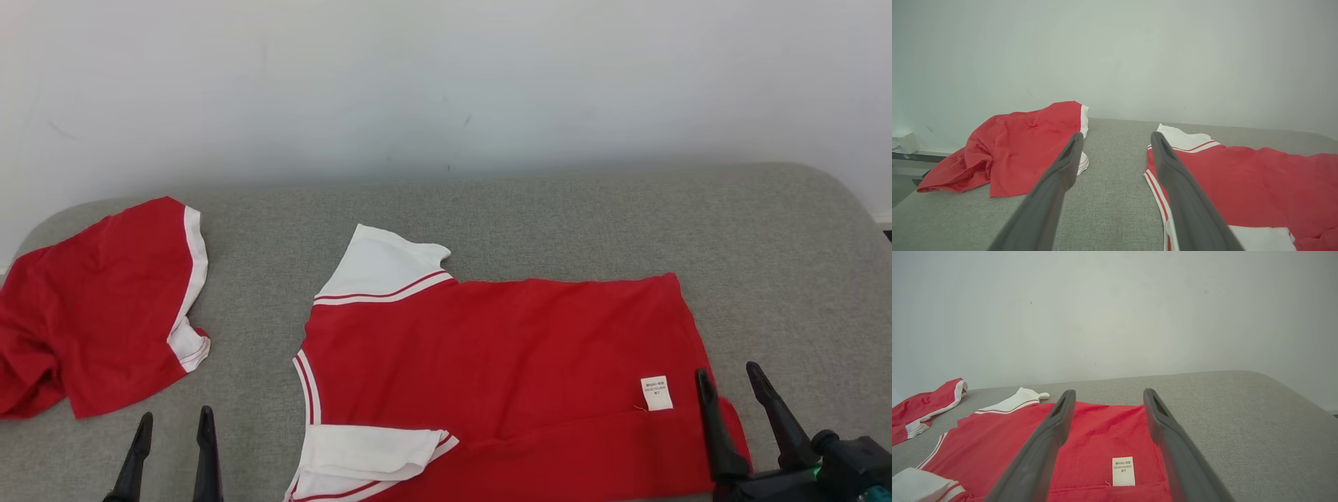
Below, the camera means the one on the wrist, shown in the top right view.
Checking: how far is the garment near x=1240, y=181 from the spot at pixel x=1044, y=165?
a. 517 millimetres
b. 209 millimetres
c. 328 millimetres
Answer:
c.
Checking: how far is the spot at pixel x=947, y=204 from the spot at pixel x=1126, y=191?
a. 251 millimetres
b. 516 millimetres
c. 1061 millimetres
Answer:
a.
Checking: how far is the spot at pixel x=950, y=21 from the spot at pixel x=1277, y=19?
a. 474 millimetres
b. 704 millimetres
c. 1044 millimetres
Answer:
c.
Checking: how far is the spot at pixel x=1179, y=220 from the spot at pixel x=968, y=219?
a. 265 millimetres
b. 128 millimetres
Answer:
a.
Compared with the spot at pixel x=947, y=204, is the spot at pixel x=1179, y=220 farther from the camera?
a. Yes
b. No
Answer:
b.
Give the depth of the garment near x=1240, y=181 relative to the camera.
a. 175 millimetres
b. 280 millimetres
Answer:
b.
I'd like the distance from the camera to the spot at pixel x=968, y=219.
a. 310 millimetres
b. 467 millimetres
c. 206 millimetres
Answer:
c.
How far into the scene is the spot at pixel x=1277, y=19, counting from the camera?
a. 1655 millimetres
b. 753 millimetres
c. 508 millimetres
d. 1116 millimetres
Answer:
c.
